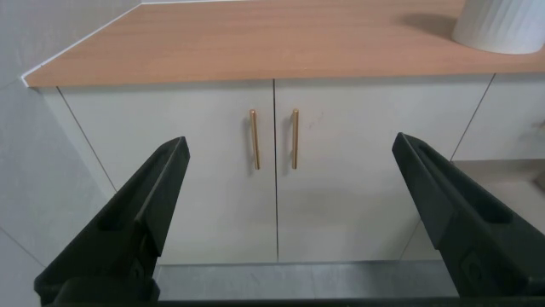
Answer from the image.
**Guess how far the spot at pixel (134, 165) is from the lens. Use centimetres. Leave out the unit.**
63.6

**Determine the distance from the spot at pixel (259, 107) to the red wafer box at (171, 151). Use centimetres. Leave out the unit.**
No red wafer box visible

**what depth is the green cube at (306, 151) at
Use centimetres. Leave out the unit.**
No green cube in view

**Give me the depth of the spot at pixel (114, 20). Use centimetres. Leave out the unit.**
74.7

